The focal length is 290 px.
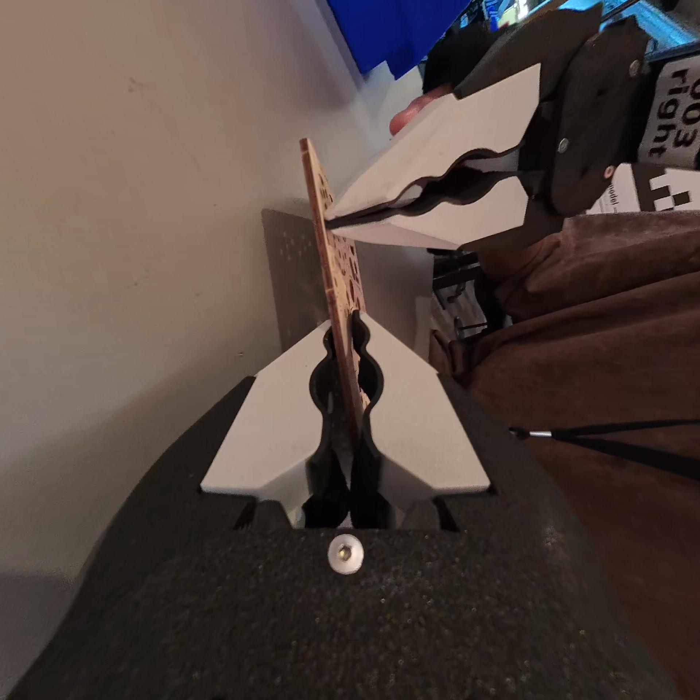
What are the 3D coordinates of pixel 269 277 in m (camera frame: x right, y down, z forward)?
(-0.039, -0.035, 0.142)

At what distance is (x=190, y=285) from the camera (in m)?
0.109

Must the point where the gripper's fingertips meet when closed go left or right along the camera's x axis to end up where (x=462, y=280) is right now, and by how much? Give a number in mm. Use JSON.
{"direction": "right", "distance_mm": 235}

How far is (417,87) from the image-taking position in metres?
0.457

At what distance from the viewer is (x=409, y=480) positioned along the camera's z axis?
6.6 centimetres

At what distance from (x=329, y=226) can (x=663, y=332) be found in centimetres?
33.6

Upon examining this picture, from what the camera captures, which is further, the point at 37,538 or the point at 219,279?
the point at 219,279

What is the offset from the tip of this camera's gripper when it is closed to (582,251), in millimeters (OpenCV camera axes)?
(275, -102, 195)

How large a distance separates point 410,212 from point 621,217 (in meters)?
0.386

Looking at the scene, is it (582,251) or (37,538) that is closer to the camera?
(37,538)

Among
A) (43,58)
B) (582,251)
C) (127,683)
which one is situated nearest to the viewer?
(127,683)

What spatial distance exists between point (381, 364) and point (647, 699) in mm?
80

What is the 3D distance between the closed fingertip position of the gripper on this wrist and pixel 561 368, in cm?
28.1

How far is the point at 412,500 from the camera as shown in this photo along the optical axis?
0.220 feet

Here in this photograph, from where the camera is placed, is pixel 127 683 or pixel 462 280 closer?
pixel 127 683

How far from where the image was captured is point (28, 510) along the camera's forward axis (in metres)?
0.068

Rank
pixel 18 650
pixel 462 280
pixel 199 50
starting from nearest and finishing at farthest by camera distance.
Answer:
pixel 18 650 → pixel 199 50 → pixel 462 280

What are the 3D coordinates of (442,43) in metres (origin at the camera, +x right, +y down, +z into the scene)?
(0.047, -0.158, 0.151)

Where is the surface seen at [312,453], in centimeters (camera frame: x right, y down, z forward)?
(-0.9, 2.5, 7.0)

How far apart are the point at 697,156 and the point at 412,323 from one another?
7.37 inches

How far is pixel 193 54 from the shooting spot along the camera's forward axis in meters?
0.127

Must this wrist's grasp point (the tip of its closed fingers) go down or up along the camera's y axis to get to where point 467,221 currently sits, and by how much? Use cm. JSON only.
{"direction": "up", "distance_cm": 4.6}

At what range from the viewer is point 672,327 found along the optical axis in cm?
27.0

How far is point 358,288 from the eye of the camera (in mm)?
168

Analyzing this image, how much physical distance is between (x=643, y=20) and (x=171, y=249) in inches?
257.92

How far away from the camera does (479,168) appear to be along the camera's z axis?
158mm

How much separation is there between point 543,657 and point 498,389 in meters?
0.341
